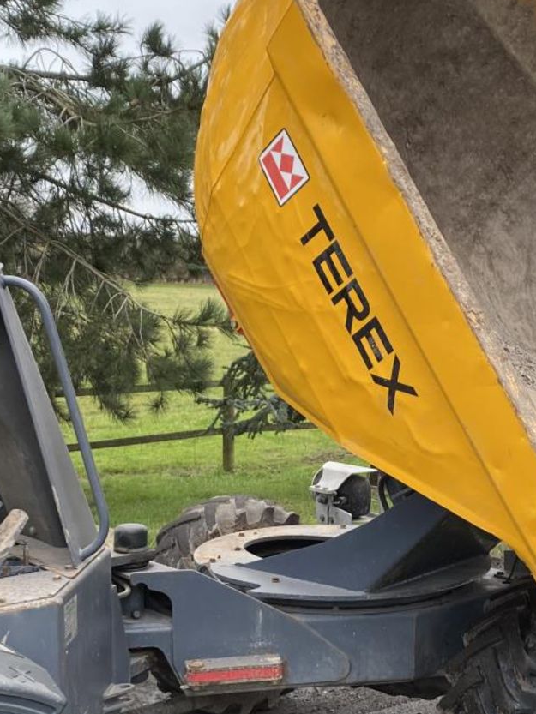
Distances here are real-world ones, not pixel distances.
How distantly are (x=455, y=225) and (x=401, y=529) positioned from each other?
1781 mm

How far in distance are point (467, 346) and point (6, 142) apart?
4932 mm

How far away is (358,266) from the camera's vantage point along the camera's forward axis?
3479 millimetres

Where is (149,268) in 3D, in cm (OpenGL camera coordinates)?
(-92, 68, -917)

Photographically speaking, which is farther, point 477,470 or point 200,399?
point 200,399

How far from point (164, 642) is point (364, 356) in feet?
3.87

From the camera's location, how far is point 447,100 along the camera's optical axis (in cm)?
516

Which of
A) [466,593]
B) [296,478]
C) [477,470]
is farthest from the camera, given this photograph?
[296,478]

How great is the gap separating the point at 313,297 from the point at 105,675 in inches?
55.1

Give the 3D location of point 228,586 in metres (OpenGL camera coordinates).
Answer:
(-0.14, -0.79, -3.84)

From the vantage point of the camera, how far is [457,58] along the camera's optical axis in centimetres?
503

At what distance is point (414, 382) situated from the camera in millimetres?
3440

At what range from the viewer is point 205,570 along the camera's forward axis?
166 inches

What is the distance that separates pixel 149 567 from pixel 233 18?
189cm

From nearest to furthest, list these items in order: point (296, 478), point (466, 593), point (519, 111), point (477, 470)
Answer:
point (477, 470) → point (466, 593) → point (519, 111) → point (296, 478)

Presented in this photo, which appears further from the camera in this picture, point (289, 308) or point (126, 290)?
point (126, 290)

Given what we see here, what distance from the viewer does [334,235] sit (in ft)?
11.5

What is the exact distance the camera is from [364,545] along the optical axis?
4189 millimetres

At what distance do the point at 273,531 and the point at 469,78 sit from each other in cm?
217

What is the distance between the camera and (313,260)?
359 centimetres

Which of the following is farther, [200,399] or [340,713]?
[200,399]

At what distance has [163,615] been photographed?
12.6 ft

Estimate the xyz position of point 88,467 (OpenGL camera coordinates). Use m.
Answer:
(-0.57, -0.36, -3.66)
